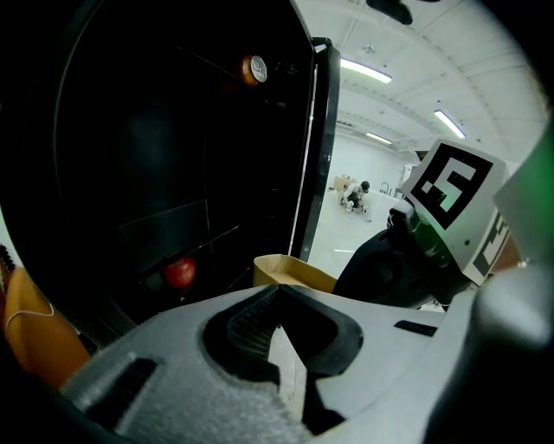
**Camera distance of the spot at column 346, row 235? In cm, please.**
174.1 cm

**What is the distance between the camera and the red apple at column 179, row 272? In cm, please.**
22.4 cm

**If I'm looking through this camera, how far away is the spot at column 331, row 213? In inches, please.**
96.4 in

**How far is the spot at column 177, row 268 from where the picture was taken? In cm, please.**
22.3 cm

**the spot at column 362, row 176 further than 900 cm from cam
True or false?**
false

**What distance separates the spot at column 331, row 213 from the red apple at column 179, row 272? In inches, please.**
101.0 in

